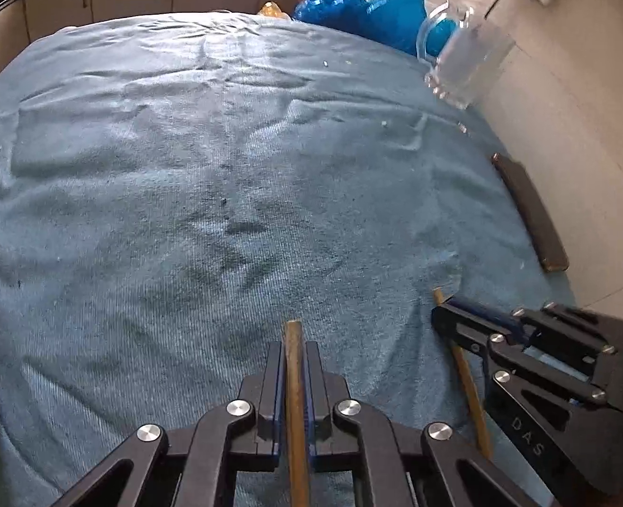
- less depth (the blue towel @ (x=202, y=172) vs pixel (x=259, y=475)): pixel (x=259, y=475)
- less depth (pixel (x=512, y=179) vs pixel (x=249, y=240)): pixel (x=249, y=240)
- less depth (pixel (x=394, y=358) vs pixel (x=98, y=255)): pixel (x=98, y=255)
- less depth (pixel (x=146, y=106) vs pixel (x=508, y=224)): pixel (x=146, y=106)
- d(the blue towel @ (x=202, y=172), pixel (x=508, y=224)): 282 millimetres
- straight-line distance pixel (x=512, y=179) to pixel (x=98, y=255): 409 millimetres
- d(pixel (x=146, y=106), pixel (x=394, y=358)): 233 millimetres
